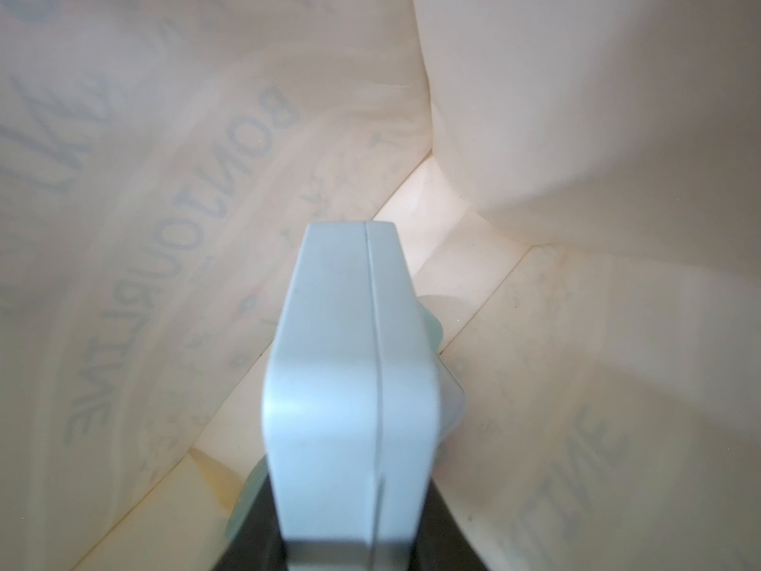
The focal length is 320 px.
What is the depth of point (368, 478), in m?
0.060
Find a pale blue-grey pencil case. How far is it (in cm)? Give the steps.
Pixel: (347, 370)
Endpoints: (262, 396), (441, 396)
Apparent size = 441 − 262 = 179 px
Physical size ≈ 3.1 cm
Distance = focal length × physical size / apparent size = 320 × 3.1 / 179 = 5.5 cm
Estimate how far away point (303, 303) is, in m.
0.071
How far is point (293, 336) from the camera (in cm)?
6.3
